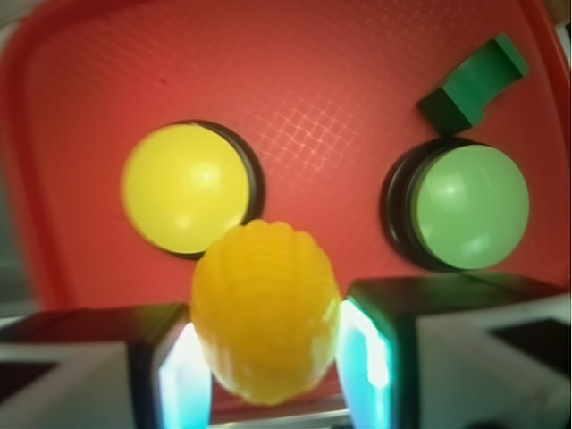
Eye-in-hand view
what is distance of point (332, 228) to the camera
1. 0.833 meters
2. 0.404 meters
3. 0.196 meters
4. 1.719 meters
3

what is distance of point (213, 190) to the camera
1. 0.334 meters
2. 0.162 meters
2

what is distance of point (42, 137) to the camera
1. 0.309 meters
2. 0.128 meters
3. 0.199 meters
3

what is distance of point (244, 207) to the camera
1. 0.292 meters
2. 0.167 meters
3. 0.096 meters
2

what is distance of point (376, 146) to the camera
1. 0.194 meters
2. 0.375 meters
1

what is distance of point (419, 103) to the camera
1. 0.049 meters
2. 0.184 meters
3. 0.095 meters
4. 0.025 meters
2

